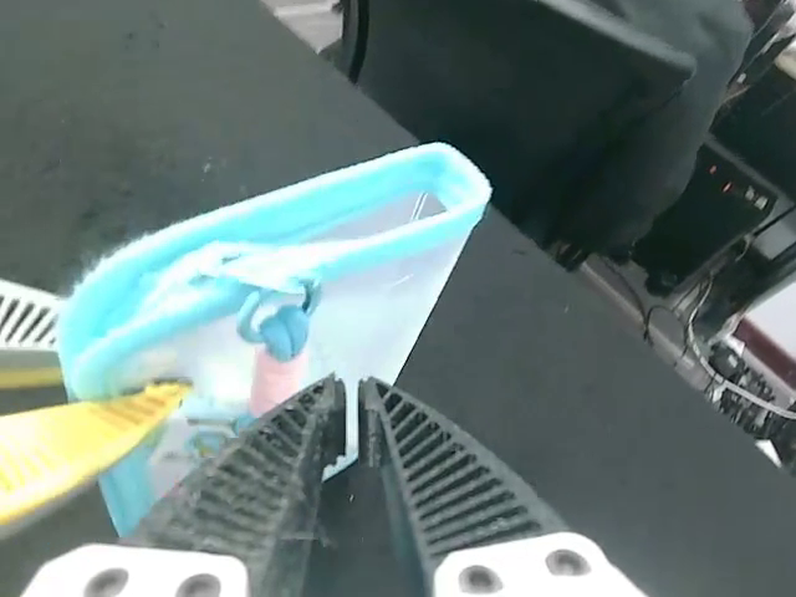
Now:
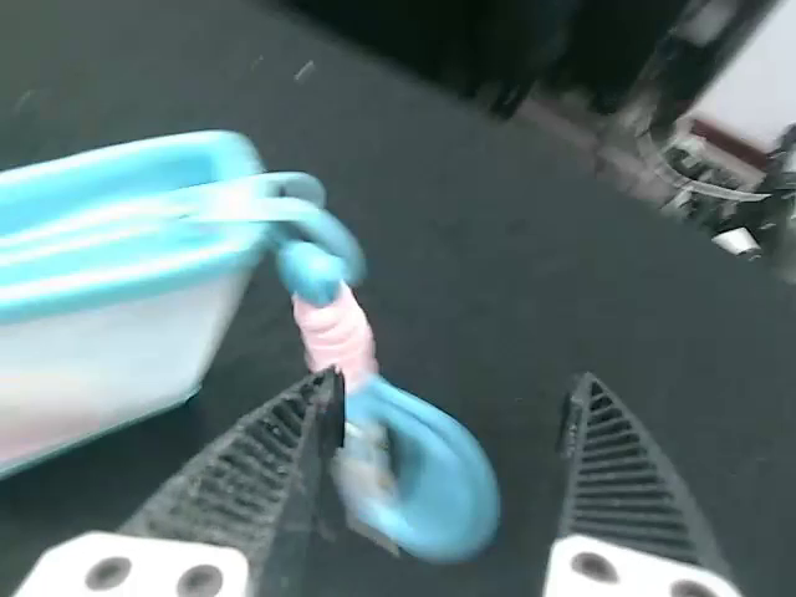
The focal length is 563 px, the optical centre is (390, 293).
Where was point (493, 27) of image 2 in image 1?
[591, 198]
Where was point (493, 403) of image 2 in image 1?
hidden
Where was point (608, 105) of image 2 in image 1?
[663, 287]
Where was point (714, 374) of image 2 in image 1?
[739, 575]
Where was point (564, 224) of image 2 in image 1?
[630, 392]
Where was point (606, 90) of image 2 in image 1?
[665, 273]
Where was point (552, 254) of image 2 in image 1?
[615, 416]
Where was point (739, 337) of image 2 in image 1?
[767, 547]
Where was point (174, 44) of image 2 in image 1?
[339, 143]
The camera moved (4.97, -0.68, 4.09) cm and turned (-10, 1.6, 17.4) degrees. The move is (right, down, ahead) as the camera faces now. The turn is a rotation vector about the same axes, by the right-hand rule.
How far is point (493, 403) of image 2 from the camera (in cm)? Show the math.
Match in image 1: hidden, so can't triangulate
Depth by eye ≈ 31.4 cm
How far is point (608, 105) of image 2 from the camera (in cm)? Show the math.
Match in image 1: (663, 287)
Lens distortion: small
Corrected for the turn = (663, 287) rotated by (10, -1.6, -17.4) degrees = (622, 109)
Shift in x = 622 - 608 = 14 px
Pixels from centre = 622 - 390 = 232 px
Depth = (focal length · move right - pixels from centre · move ahead) / shift = (563 · 4.97 - 232 · 4.09) / 14 = (2798.11 - 948.88) / 14 = 1849.23 / 14 = 132.1 cm
